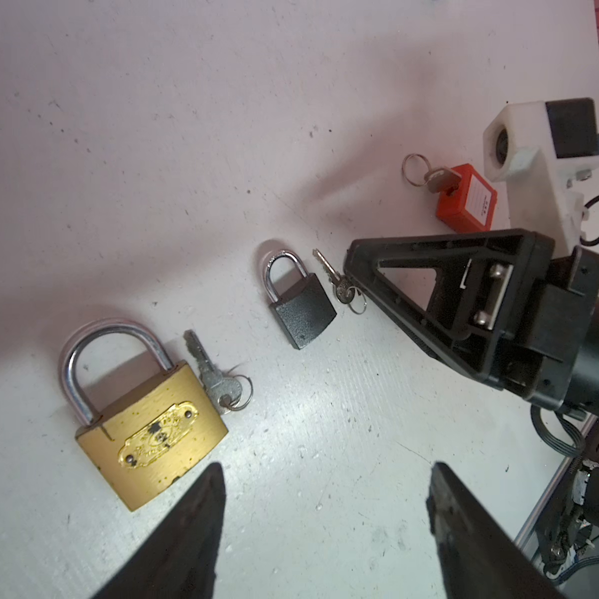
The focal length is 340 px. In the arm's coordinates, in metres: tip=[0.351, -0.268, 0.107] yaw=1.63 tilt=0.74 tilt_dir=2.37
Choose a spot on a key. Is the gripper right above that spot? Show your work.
Key: at (210, 376)
Spot straight below the gripper: (221, 402)
Gap right in the image ~ -0.005 m
Gap up in the image ~ 0.013 m
Image right, in the arm's axes = (cos(yaw), sin(yaw)) = (cos(1.63), sin(1.63)) = (-0.059, 0.998)
Image up, in the arm's axes = (-sin(yaw), cos(yaw)) = (-0.998, -0.059)
Move = gap right * image right + gap up * image up = -0.005 * (-0.059, 0.998) + 0.013 * (-0.998, -0.059) = (-0.013, -0.006) m
Target = tip + move = (0.351, -0.268) + (-0.013, -0.006) = (0.338, -0.274) m
Length of the move = sqrt((-0.013)**2 + (-0.006)**2) = 0.014 m
Lined up (within 0.02 m)? 0.014 < 0.02, so yes
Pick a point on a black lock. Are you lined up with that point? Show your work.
Black lock: at (304, 311)
Spot straight below the gripper: (221, 402)
Gap right in the image ~ 0.043 m
Gap up in the image ~ 0.043 m
Image right, in the arm's axes = (cos(yaw), sin(yaw)) = (cos(1.63), sin(1.63)) = (-0.059, 0.998)
Image up, in the arm's axes = (-sin(yaw), cos(yaw)) = (-0.998, -0.059)
Move = gap right * image right + gap up * image up = 0.043 * (-0.059, 0.998) + 0.043 * (-0.998, -0.059) = (-0.045, 0.040) m
Target = tip + move = (0.351, -0.268) + (-0.045, 0.040) = (0.306, -0.228) m
Length of the move = sqrt((-0.045)**2 + 0.040**2) = 0.060 m
Lined up (within 0.02 m)? 0.060 >= 0.02, so no
